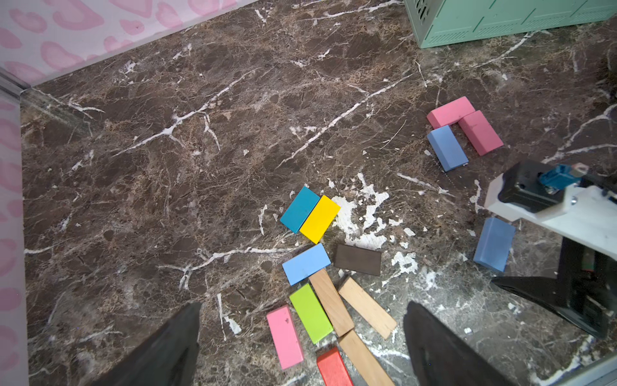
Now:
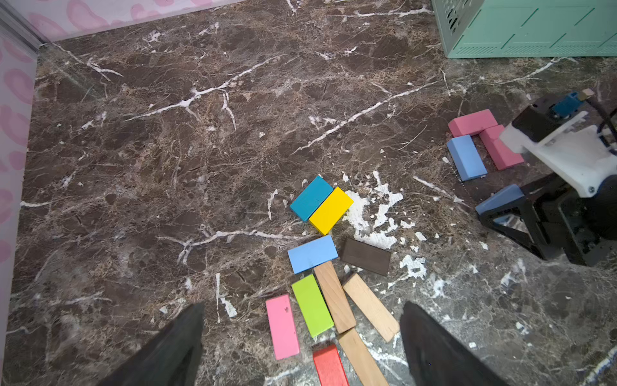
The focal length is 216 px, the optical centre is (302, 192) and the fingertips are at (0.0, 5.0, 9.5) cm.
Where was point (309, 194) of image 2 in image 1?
[298, 204]
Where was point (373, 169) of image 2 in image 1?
[357, 172]
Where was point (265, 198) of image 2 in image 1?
[256, 214]
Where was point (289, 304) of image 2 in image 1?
[289, 315]
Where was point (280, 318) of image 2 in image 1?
[281, 329]
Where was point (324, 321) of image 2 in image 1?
[324, 326]
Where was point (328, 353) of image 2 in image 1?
[330, 357]
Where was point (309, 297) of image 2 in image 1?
[307, 305]
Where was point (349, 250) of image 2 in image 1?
[340, 255]
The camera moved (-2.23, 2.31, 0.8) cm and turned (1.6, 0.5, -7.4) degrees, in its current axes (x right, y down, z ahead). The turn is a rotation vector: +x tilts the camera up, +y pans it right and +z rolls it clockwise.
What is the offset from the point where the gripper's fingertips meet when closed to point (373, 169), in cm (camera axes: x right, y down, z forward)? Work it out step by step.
In image 1: (357, 172)
Lens distortion: small
Without the rotation = (357, 172) rotated by (-1.6, -0.5, 7.4) degrees = (357, 185)
Shift in x = 357 - 373 = -16 px
Pixels from centre = 357 - 302 = 55 px
Depth = (focal length * move right - pixels from centre * move ahead) / shift = (216 * (-2.23) - 55 * 0.8) / (-16) = (-481.68 - 44) / (-16) = -525.68 / (-16) = 32.9 cm
Right of the camera ~ 10.9 cm
Down from the camera ~ -3.2 cm
Offset = (right, down, depth) - fingertips = (10.9, -3.2, 32.9) - (0.0, 5.0, 9.5) = (10.9, -8.2, 23.4) cm
If I closed now, would that point be between the fingertips? no
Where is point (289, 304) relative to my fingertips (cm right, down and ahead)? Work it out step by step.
In image 1: (289, 315)
Lens distortion: small, but non-square pixels can throw off triangulation
Depth ~ 26.1 cm
Right of the camera ~ -1.5 cm
Down from the camera ~ 12.7 cm
Offset = (right, down, depth) - fingertips = (-1.5, 12.7, 26.1) - (0.0, 5.0, 9.5) = (-1.5, 7.7, 16.6) cm
If I closed now, would that point be between the fingertips? no
